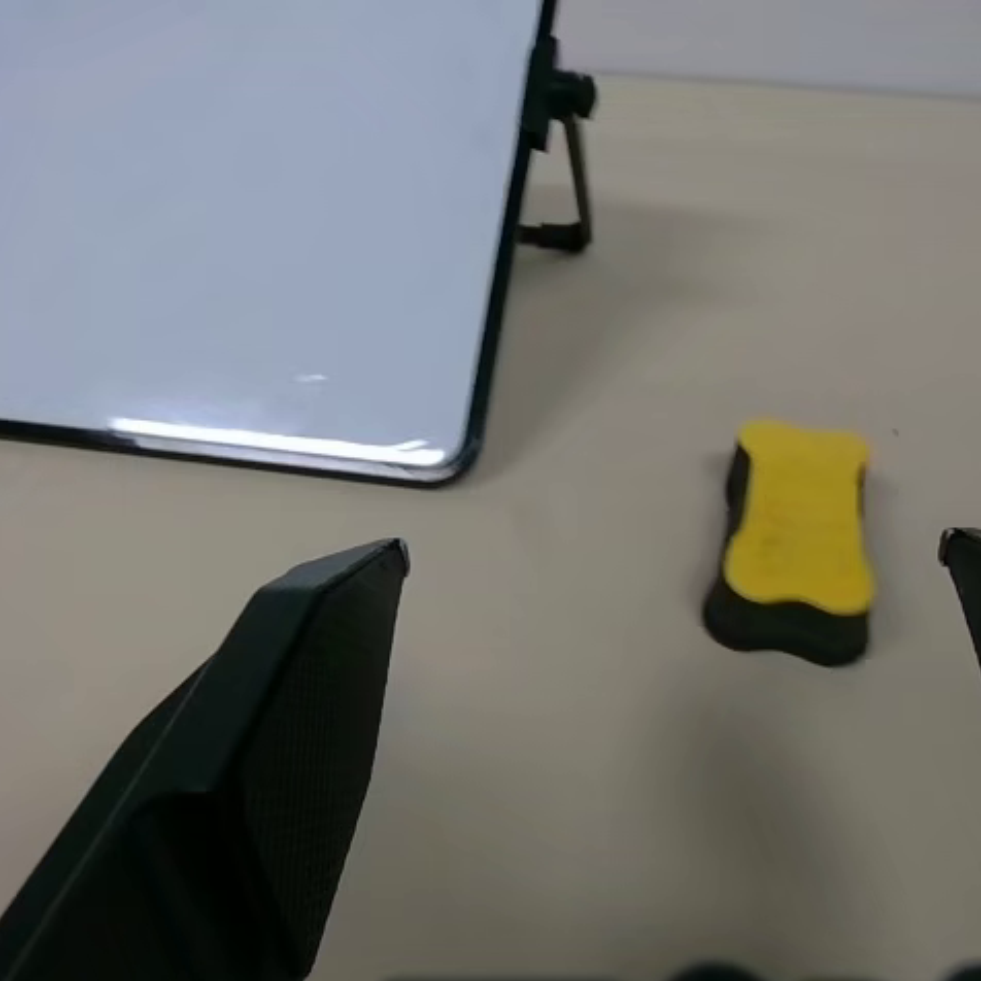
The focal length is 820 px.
Distance, the whiteboard at (x=328, y=190) to the eraser at (x=792, y=588) in millimetres? Return JSON.
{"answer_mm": 176}
80 millimeters wide hole, the eraser at (x=792, y=588) pass or not
Return JSON.
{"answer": true}
how far away is the eraser at (x=792, y=588) from the camera in this shot
Answer in millimetres. Return JSON.
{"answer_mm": 186}
